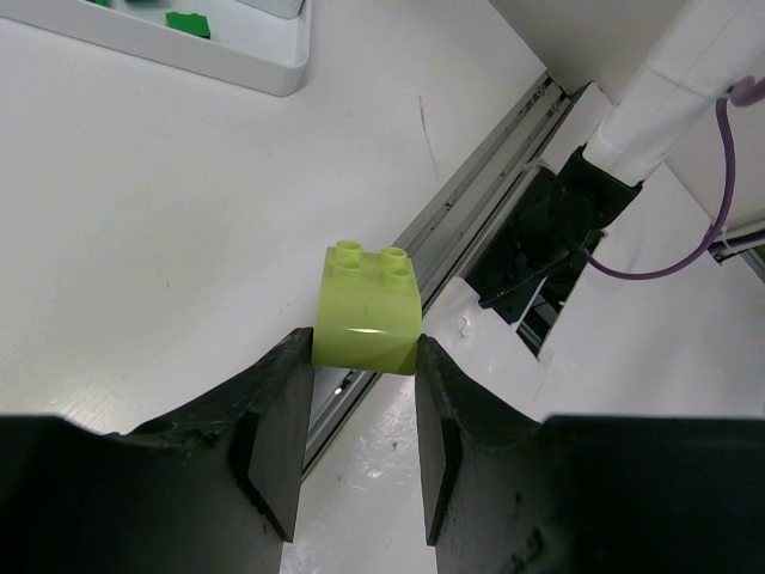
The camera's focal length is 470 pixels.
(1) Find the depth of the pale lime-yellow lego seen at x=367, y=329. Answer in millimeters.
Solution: roughly 140 millimeters
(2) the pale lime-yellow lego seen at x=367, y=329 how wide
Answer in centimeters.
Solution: roughly 3.1 centimeters
